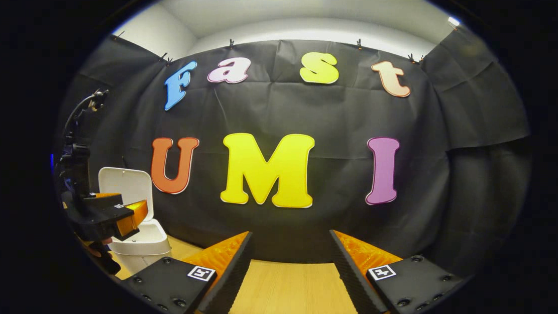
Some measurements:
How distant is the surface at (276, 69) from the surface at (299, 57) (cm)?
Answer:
16.6 centimeters
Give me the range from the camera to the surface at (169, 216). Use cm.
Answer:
59.9 centimeters
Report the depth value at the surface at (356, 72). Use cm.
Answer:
69.4 centimeters
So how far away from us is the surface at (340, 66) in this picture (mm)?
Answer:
709 millimeters
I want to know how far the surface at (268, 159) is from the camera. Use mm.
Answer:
599 millimeters
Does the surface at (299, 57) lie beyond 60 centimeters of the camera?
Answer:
Yep
